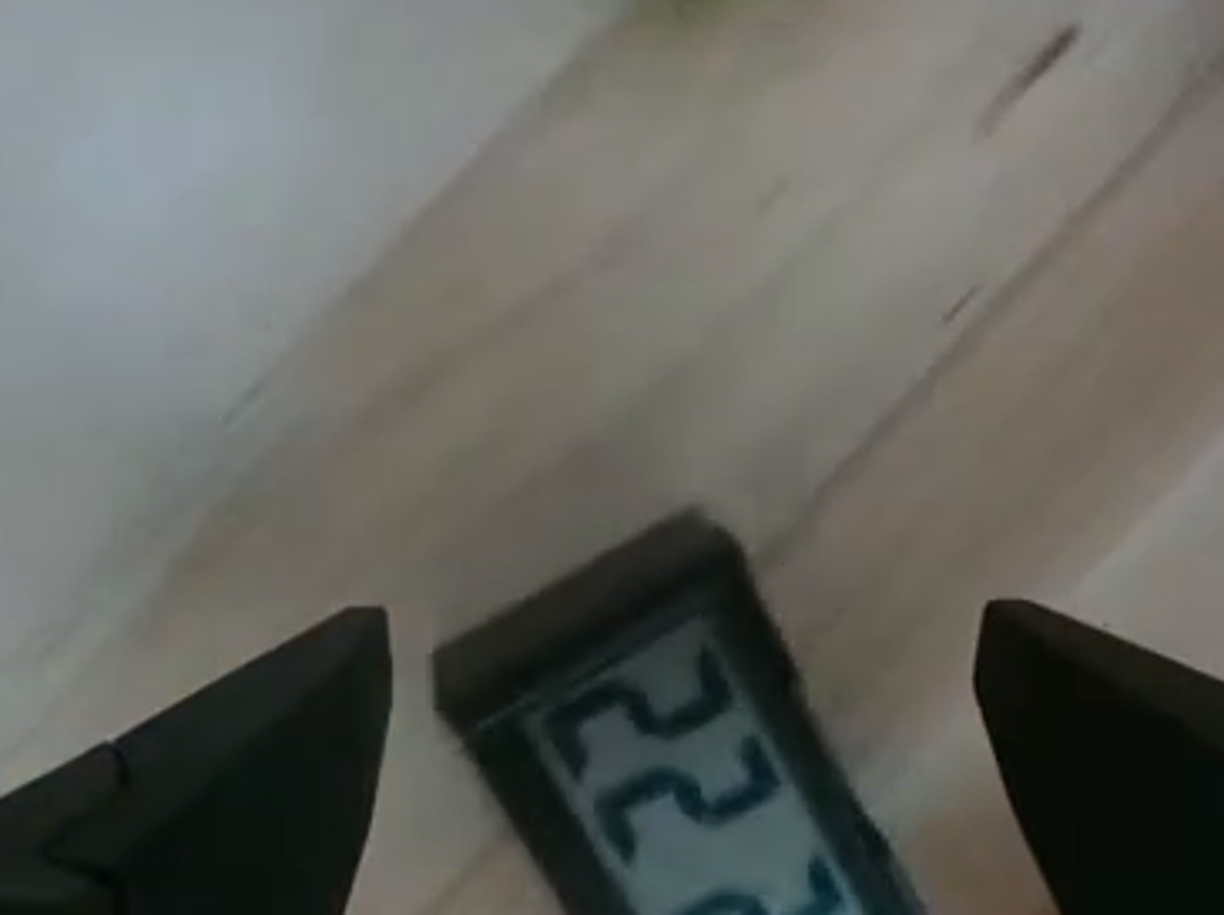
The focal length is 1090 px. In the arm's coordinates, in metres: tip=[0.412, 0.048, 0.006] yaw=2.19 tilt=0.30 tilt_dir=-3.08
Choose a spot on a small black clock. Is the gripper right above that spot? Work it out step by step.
Small black clock: at (695, 822)
Spot straight below the gripper: (687, 638)
Offset right in the image: about 0.001 m
Offset up in the image: about -0.021 m
Image right, in the arm's axes = (cos(yaw), sin(yaw)) = (cos(2.19), sin(2.19)) = (-0.580, 0.814)
Image up, in the arm's axes = (-sin(yaw), cos(yaw)) = (-0.814, -0.580)
Move = offset right * image right + offset up * image up = 0.001 * (-0.580, 0.814) + (-0.021) * (-0.814, -0.580) = (0.017, 0.013) m
New position = tip + move = (0.412, 0.048) + (0.017, 0.013) = (0.429, 0.061) m
Length of the move = sqrt(0.017^2 + 0.013^2) = 0.021 m
Lined up (within 0.02 m)? 0.021 >= 0.02, so no
